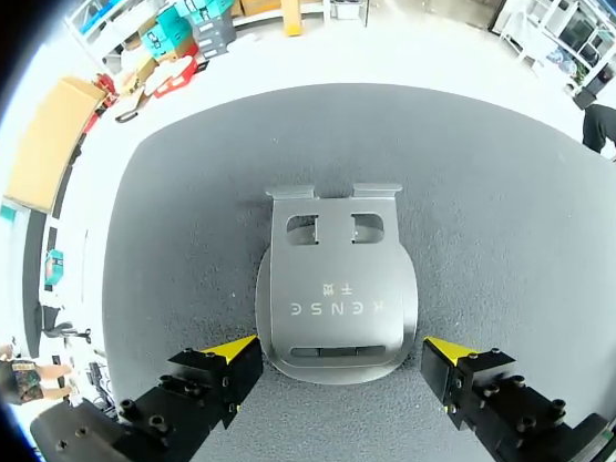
Input: Find the true width of the phone stand. Use a full sentence.
Output: In reality, the phone stand is 83 millimeters wide.
